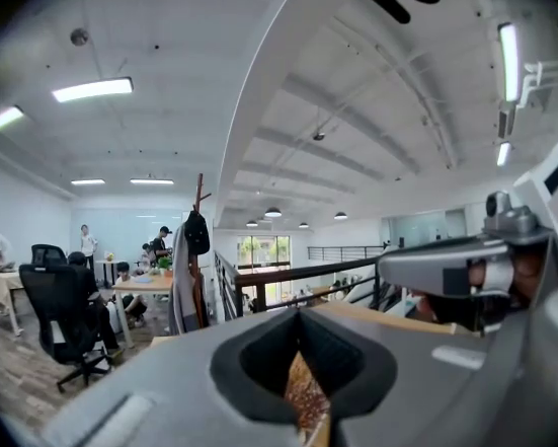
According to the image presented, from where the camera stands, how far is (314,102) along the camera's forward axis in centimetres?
215.3

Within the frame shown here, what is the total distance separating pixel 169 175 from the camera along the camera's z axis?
4.31m

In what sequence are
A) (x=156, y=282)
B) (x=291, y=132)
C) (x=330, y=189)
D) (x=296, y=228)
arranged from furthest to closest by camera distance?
(x=296, y=228) → (x=330, y=189) → (x=291, y=132) → (x=156, y=282)

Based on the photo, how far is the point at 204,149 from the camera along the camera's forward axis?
3632mm

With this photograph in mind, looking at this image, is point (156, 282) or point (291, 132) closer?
point (156, 282)

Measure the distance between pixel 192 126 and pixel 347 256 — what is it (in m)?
6.69

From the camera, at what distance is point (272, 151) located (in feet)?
13.21

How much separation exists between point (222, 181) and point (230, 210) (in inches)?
175.52

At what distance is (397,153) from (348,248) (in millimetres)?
4094

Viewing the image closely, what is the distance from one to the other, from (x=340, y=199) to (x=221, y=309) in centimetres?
644.5

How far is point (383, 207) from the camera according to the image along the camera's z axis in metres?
5.37

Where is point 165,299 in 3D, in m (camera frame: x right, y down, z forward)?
(-2.377, 1.520, 2.589)

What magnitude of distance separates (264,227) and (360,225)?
4.17m

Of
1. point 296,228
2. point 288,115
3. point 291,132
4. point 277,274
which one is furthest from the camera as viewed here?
point 296,228

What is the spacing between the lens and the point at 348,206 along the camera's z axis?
641.5 centimetres

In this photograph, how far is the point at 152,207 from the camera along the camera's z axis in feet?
13.41

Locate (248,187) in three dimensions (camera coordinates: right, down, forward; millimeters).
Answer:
(-1109, -1332, 5504)

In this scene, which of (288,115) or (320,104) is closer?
(320,104)

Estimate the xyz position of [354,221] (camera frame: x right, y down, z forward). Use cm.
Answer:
(331.2, -11.8, 621.2)

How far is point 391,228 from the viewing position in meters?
5.48

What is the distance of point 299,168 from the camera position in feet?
16.02

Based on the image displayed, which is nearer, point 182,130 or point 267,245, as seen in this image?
point 182,130

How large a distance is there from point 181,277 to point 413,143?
5.26 meters
